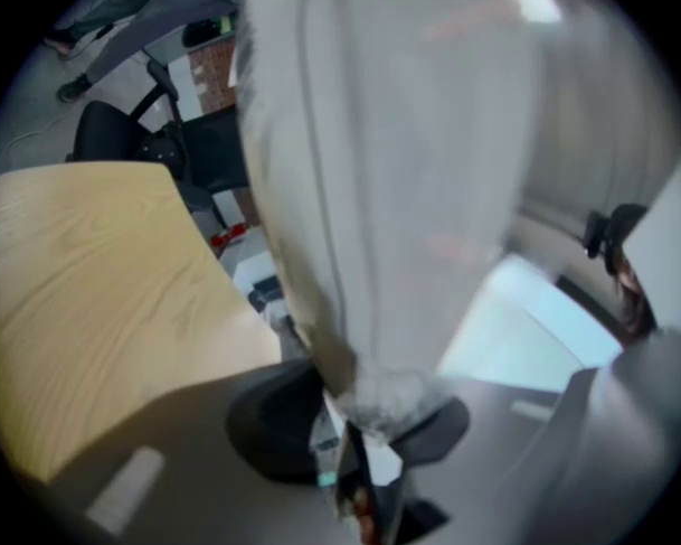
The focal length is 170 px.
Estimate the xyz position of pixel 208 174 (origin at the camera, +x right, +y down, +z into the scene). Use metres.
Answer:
(-0.620, -0.464, 0.610)

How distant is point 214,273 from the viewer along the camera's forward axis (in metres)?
0.350

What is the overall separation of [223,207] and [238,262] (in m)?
1.202

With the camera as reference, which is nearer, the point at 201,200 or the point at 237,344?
the point at 237,344

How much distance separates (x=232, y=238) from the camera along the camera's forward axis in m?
1.690

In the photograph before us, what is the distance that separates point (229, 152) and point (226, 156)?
0.075 feet

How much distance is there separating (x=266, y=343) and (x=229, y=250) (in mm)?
1622

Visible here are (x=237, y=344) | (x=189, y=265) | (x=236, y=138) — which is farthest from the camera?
(x=236, y=138)

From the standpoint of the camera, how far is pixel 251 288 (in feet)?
4.524

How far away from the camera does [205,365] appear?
20.3cm

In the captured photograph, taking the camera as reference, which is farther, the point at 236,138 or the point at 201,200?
the point at 236,138

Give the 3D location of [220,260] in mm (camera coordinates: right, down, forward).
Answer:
(-1207, -127, 1498)

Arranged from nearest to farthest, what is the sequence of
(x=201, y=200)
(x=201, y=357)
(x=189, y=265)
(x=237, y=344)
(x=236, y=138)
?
(x=201, y=357), (x=189, y=265), (x=237, y=344), (x=201, y=200), (x=236, y=138)

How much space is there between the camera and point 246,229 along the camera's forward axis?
1736 millimetres

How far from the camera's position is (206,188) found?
0.624 meters

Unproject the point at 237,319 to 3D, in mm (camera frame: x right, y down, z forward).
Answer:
(-256, 116, 373)

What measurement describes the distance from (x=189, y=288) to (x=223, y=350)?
0.433ft

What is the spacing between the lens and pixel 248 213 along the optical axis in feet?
6.884

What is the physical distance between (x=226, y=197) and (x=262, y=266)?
133.7 cm

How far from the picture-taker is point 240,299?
43.6 centimetres

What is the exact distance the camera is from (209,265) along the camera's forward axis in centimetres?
34.3

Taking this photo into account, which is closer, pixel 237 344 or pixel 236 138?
pixel 237 344

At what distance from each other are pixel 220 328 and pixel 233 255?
147.6 cm
